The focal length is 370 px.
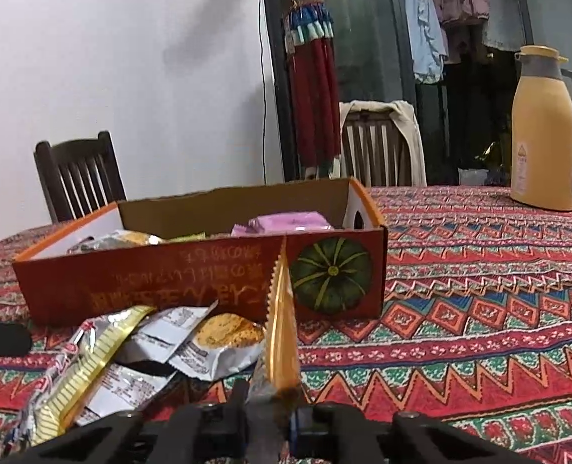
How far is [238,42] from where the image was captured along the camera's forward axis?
1.884m

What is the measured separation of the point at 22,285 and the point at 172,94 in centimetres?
187.4

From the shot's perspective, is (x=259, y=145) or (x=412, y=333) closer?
(x=412, y=333)

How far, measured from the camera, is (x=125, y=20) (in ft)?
4.700

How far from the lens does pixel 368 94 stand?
205.5 cm

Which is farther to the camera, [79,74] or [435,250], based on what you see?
[79,74]

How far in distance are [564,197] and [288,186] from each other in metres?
0.523

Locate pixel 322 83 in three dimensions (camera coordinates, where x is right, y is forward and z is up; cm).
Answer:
(16.2, 153.5, 65.3)

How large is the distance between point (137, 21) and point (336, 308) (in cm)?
187.9

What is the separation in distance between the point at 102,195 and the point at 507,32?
3.037 metres

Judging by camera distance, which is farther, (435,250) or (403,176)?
(403,176)

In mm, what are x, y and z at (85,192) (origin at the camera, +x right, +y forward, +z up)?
(-655, 1106, 153)

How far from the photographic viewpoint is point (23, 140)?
0.841 metres

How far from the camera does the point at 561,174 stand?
0.546 meters

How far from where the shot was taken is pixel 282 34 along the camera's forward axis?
5.338 ft

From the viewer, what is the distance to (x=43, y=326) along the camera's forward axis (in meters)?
0.301

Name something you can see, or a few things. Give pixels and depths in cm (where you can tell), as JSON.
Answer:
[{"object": "tan jug", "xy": [544, 134], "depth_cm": 54.4}, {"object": "dark chair", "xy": [80, 179], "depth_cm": 108.2}, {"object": "orange packet", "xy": [280, 339]}, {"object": "orange box", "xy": [205, 279], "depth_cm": 26.8}, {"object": "bench", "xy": [516, 319], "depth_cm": 24.7}]

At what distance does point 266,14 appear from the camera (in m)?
1.791
